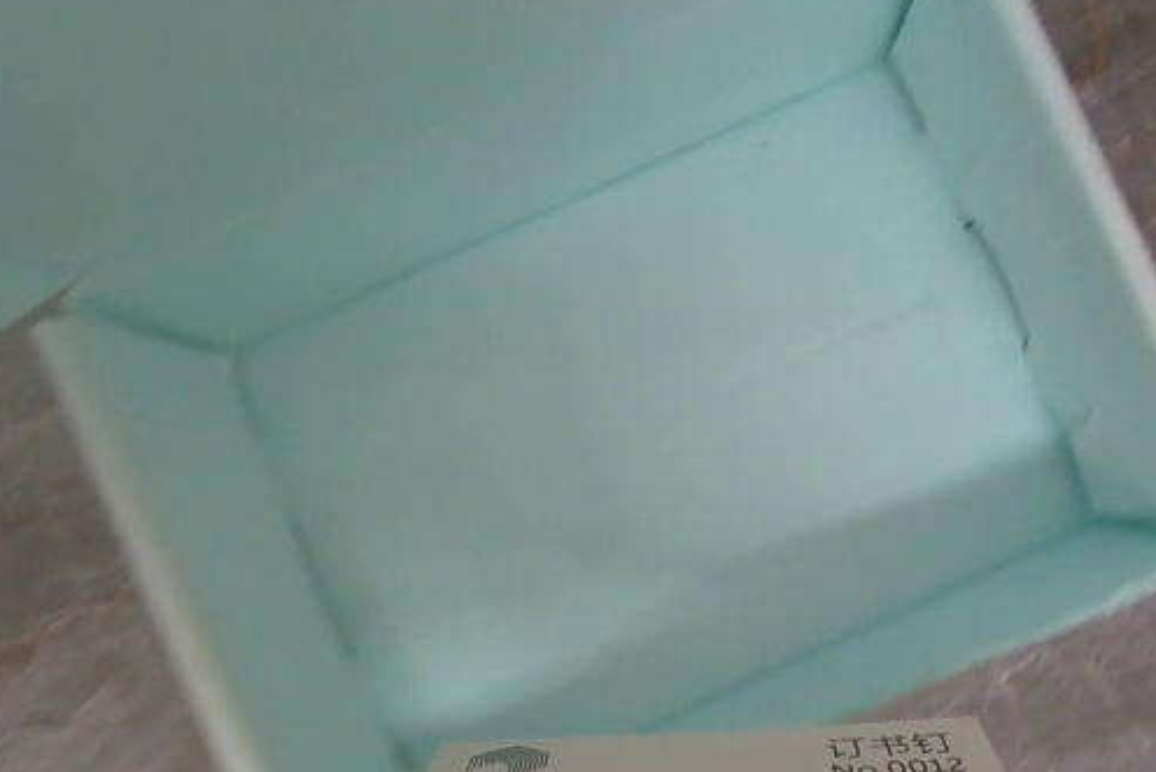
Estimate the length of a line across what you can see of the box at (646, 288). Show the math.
Actual size ~ 15.9 cm
Edge pixels: (60, 391), (1121, 206)
Size in pixels = sqrt((1121 - 60)**2 + (391 - 206)**2) = 1077 px
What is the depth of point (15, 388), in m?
0.17
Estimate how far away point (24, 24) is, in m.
0.09
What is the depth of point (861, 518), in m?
0.17
